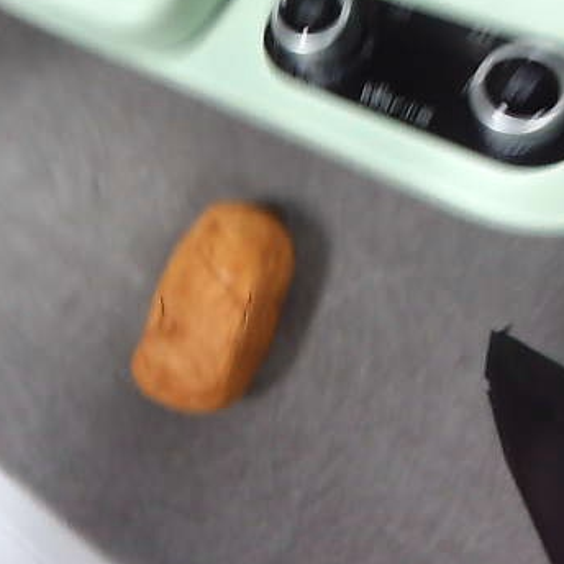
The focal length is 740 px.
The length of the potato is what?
~0.090 meters

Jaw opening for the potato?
~0.052 meters

